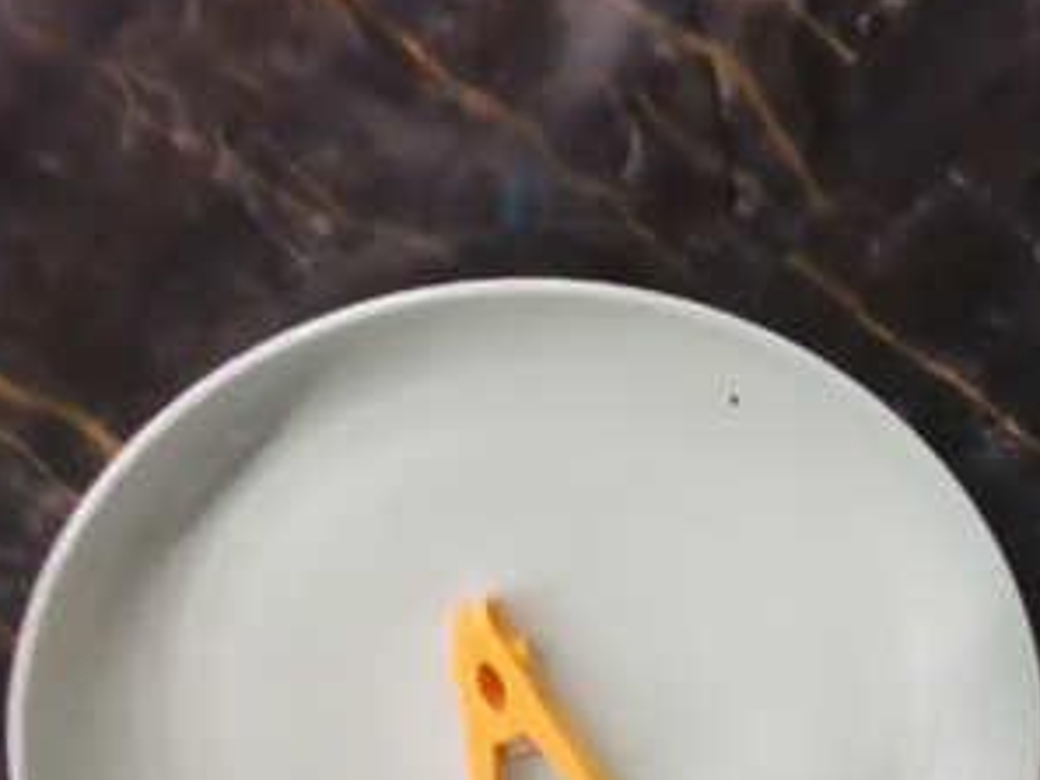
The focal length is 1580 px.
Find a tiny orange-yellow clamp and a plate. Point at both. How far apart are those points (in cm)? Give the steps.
Tiny orange-yellow clamp: pixel (509, 697), depth ≈ 31.7 cm
Plate: pixel (569, 449), depth ≈ 31.2 cm
Difference across the image ≈ 5.1 cm
Depth difference = 31.7 − 31.2 = 0.5 cm
Total distance = √(difference across the image² + depth difference²) = √(5.1² + 0.5²) = 5.1 cm
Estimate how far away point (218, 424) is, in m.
0.291
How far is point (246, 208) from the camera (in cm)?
30.2
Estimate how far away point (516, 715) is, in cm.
31.8
